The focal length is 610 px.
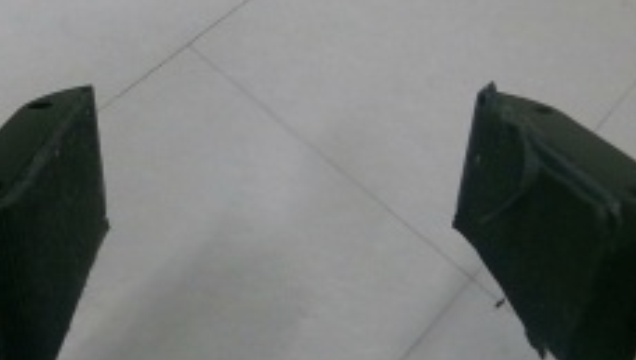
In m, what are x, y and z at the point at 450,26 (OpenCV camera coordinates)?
(0.036, -0.042, 0.173)

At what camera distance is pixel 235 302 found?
129 millimetres

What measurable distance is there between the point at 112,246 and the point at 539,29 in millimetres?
128

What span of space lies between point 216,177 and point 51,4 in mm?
72

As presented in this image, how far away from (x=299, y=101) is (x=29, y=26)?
7.7cm

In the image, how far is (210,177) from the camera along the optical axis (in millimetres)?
143

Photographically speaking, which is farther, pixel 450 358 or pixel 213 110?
pixel 213 110

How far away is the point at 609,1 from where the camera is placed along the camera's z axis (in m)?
0.18

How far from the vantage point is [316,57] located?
164mm

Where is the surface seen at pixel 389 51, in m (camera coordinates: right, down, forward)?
(0.019, -0.035, 0.167)

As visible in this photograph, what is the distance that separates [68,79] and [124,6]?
28mm

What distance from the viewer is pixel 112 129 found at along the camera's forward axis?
0.478 feet

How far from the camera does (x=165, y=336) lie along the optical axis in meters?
0.12

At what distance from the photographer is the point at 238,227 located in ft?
0.45

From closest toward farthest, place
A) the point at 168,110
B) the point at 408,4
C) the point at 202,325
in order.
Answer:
1. the point at 202,325
2. the point at 168,110
3. the point at 408,4

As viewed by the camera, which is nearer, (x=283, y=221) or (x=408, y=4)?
(x=283, y=221)

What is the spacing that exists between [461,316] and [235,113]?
0.07m

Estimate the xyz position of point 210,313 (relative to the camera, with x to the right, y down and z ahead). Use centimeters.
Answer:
(-2.3, 2.9, 12.7)

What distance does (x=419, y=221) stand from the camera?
144 mm

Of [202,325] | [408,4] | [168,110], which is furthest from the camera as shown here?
[408,4]

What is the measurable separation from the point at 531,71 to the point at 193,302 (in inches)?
4.21

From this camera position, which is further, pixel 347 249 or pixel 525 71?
pixel 525 71

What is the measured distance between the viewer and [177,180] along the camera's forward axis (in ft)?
0.46
